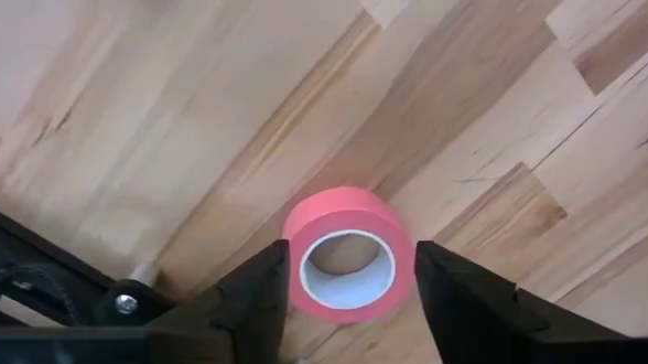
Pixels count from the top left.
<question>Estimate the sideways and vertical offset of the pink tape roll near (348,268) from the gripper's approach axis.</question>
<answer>Right: 0.004 m, down: 0.041 m</answer>
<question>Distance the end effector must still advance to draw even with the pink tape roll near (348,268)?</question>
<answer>0.068 m</answer>
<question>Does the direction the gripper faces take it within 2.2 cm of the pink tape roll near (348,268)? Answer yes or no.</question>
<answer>No</answer>
